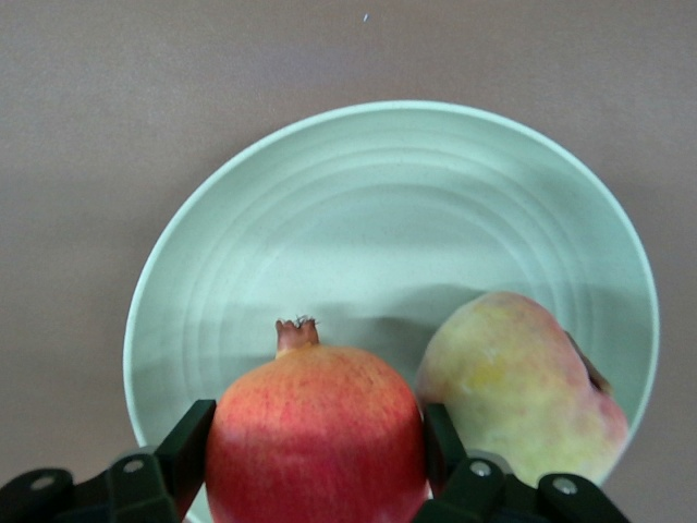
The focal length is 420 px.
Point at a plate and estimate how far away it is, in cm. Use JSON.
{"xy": [382, 207], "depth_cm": 18.0}
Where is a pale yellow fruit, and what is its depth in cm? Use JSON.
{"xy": [522, 392], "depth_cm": 14.5}
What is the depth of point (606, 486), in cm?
23.4
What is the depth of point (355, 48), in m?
0.169
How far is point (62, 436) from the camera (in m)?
0.202
